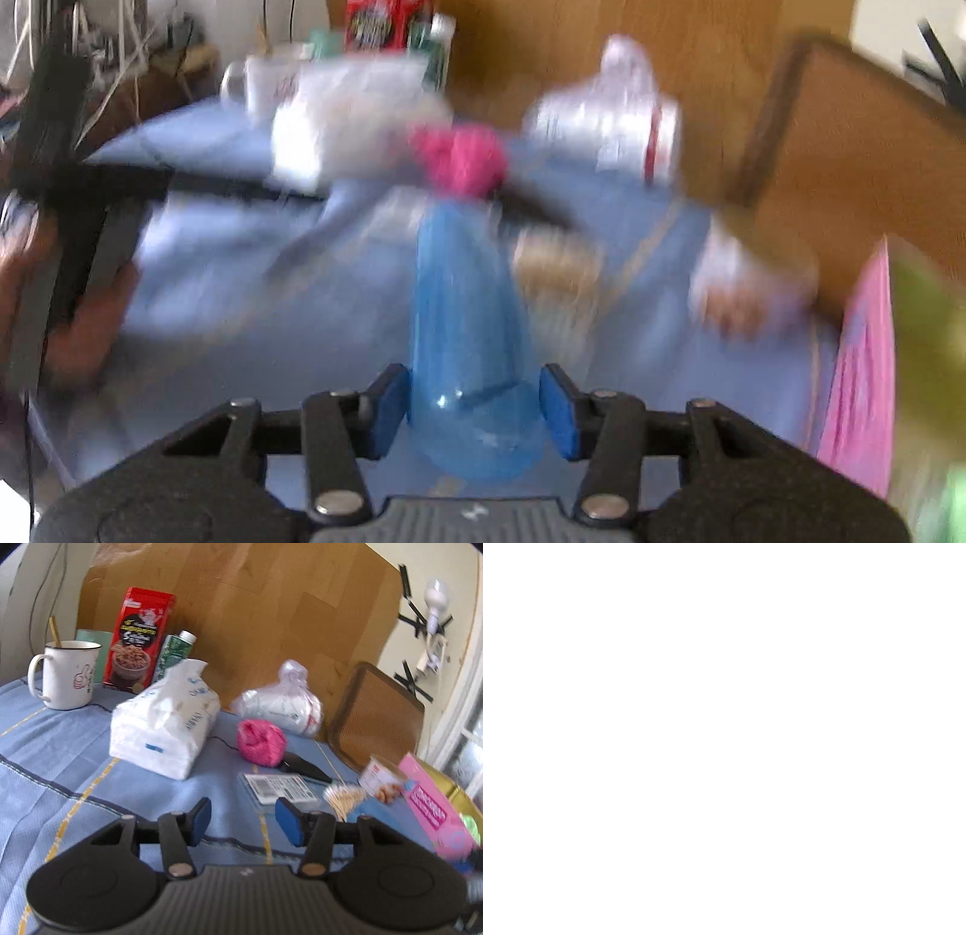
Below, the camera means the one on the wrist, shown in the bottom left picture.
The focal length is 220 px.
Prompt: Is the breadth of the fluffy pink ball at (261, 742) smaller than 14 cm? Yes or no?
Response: Yes.

